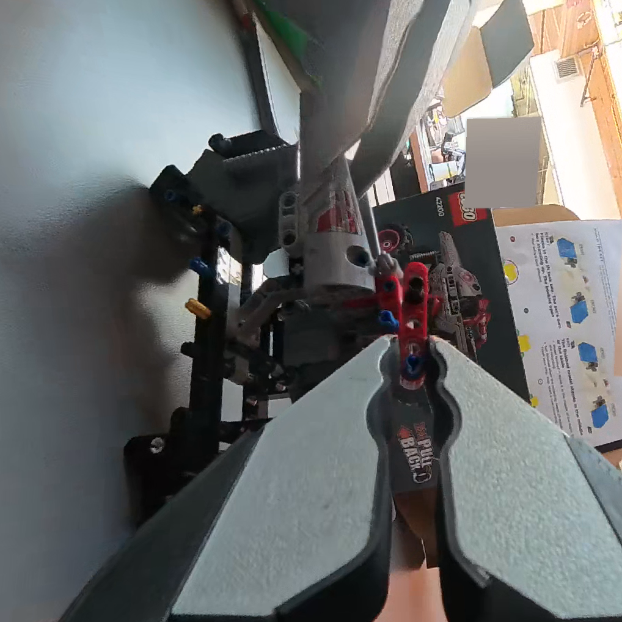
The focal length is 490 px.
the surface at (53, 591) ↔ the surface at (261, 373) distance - 9.4 centimetres.
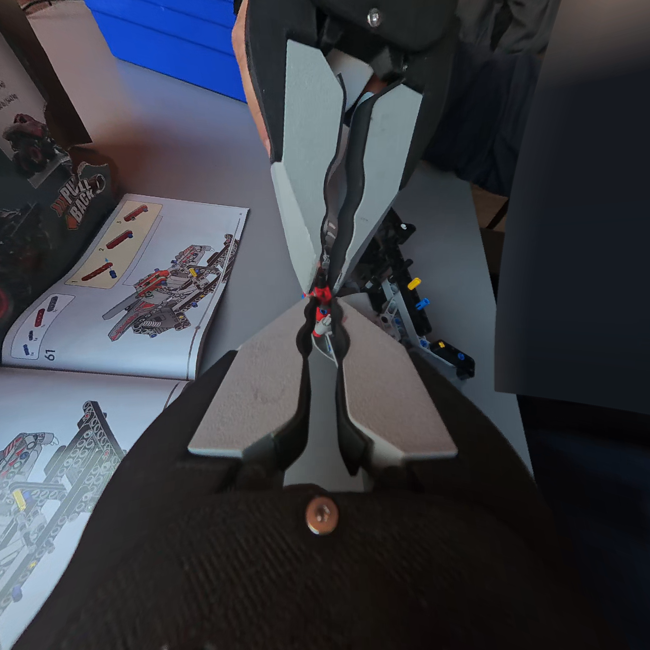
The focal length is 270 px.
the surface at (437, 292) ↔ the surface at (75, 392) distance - 28.8 centimetres.
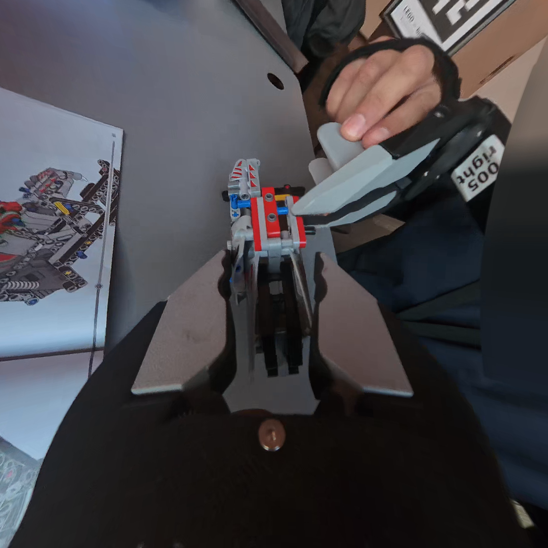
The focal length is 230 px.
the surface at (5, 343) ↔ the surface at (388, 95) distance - 26.1 centimetres.
